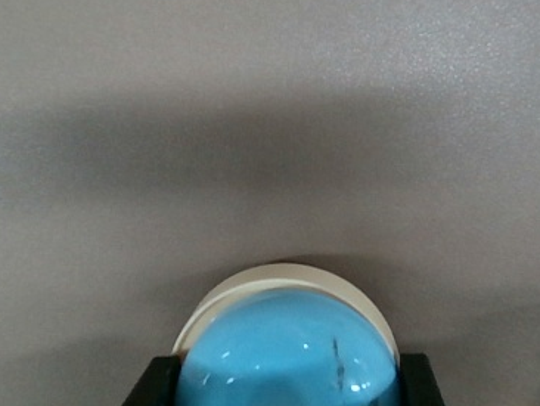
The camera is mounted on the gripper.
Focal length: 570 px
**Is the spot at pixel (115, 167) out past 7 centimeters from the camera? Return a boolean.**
True

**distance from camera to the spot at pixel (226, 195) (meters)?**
0.168 meters, roughly.

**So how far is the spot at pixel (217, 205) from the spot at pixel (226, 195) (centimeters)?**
Looks like 0.4 centimeters.

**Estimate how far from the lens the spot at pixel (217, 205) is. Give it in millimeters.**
Roughly 168 millimeters from the viewpoint.

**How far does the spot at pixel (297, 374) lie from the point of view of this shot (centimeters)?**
Roughly 13.1 centimeters.

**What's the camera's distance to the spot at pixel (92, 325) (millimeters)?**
179 millimeters from the camera.

